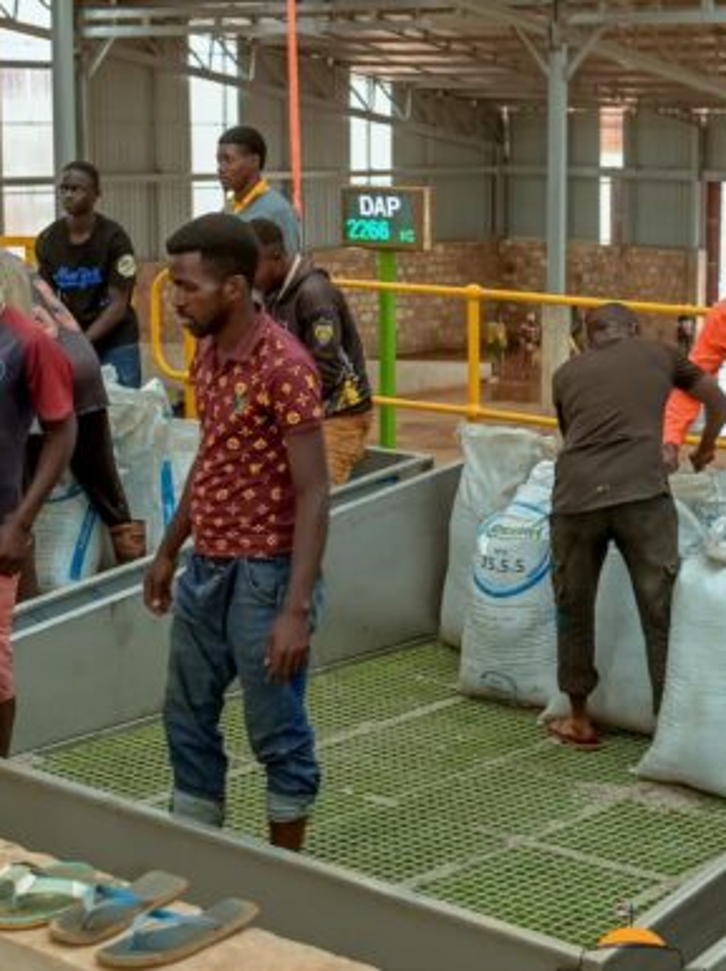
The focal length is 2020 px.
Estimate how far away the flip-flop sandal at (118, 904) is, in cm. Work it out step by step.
Edges: (57, 943), (171, 873)
True span ≈ 25.6 cm
Span in pixels = sqrt((171 - 57)^2 + (943 - 873)^2) = 134 px
Depth = focal length * true span / span in pixels = 2020 * 25.6 / 134 = 385.9 cm
